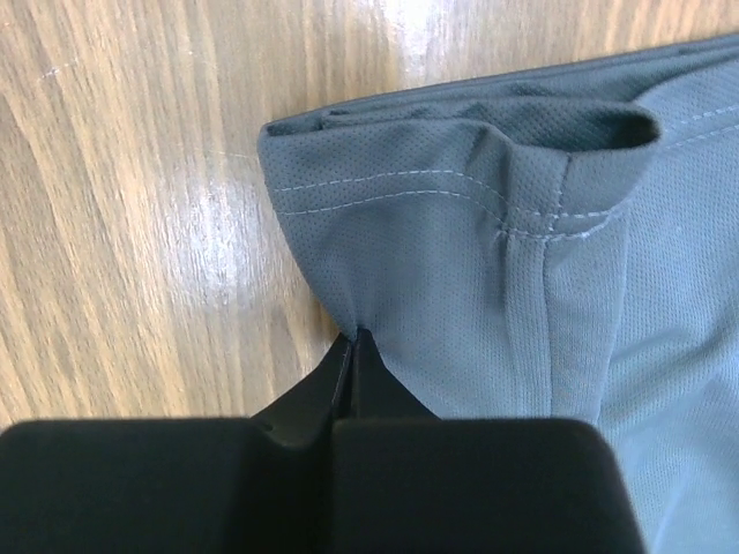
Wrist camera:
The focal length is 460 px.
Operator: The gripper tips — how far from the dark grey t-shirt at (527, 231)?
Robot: around 6.3 cm
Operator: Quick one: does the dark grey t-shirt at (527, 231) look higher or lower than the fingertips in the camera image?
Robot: higher
